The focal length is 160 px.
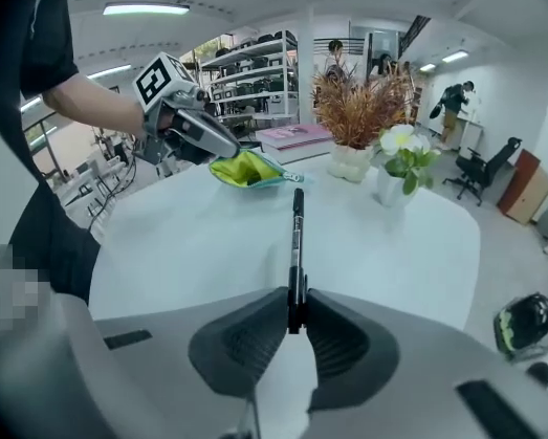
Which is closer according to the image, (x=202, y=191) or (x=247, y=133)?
(x=202, y=191)

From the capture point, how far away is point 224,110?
123.67 inches

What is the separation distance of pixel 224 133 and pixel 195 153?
0.061m

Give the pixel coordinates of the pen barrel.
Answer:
[297,243]

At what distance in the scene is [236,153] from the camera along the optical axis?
0.228m

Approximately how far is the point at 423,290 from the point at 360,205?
0.181 m

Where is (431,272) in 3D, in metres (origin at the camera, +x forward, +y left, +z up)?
(0.149, -0.212, -0.077)

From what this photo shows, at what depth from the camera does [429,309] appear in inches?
4.67

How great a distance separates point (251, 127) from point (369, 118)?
361.1 cm

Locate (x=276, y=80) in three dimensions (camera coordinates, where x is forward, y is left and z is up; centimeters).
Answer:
(210.6, 4.1, 229.6)

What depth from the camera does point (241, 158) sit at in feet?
0.788

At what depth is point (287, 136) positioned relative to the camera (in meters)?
0.410

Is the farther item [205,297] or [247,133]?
[247,133]

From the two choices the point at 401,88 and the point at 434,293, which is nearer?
the point at 434,293

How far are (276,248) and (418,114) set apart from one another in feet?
15.667

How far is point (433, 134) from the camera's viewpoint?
2.059 m

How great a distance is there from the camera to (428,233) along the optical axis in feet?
0.646

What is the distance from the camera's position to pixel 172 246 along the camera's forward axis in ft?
0.818
